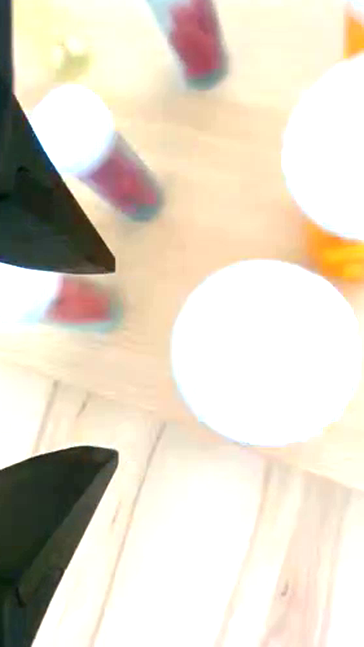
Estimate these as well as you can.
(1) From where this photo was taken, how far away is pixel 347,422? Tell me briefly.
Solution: It's roughly 0.157 m from the lens.
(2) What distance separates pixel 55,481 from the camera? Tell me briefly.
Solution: I'd estimate 0.085 m.
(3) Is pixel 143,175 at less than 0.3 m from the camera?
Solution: Yes
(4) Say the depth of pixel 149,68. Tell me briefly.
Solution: Looks like 0.209 m.
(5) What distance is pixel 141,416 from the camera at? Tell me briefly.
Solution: About 0.230 m from the camera.
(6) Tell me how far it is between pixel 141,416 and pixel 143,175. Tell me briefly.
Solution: approx 0.127 m
